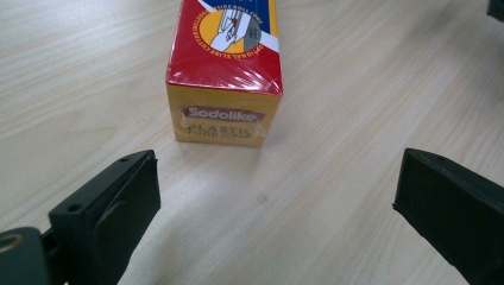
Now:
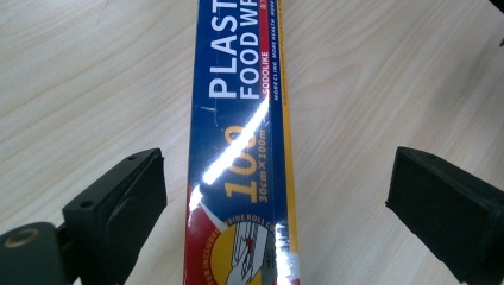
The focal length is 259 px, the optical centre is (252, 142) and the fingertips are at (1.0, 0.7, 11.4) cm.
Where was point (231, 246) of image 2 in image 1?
[218, 21]
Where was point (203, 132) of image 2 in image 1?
out of view
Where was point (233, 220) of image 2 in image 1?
[221, 7]
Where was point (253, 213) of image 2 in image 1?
[239, 5]
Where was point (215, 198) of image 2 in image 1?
out of view
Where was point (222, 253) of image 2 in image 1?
[210, 24]
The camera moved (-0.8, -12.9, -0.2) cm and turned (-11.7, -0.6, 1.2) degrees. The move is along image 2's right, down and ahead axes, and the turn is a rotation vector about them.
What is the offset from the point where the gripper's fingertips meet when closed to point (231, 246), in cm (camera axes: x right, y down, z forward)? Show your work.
In image 1: (218, 21)
Lens distortion: small
Without the rotation = (218, 21) rotated by (11.7, 0.6, -1.2) degrees = (213, -50)
Parallax in y = -50 - 246 = -296 px
Pixels from centre = -50 - 142 = -192 px
Depth = (focal length * move down - pixels from centre * move ahead) / parallax = (259 * (-12.9) - (-192) * (-0.2)) / (-296) = (-3341.1 - 38.4) / (-296) = -3379.5 / (-296) = 11.4 cm
Right of the camera = (x - centre x) * depth / focal length = (231 - 252) * 11.4 / 259 = -0.9 cm
Down from the camera = (y - centre y) * depth / focal length = (246 - 142) * 11.4 / 259 = 4.6 cm
From the fingertips = (right, down, depth) - fingertips = (-0.9, 4.6, 11.4) - (1.0, 0.7, 11.4) = (-1.9, 3.9, 0.0) cm
Is that point where the fingertips would close? no
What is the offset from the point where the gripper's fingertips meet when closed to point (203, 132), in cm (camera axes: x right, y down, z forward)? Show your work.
In image 1: out of view, so can't triangulate
Estimated depth: about 12.2 cm
Right of the camera = (x - centre x) * depth / focal length = (203 - 252) * 12.2 / 259 = -2.3 cm
Down from the camera = (y - centre y) * depth / focal length = (132 - 142) * 12.2 / 259 = -0.5 cm
From the fingertips = (right, down, depth) - fingertips = (-2.3, -0.5, 12.2) - (1.0, 0.7, 11.4) = (-3.3, -1.2, 0.8) cm
Is that point where the fingertips would close? maybe
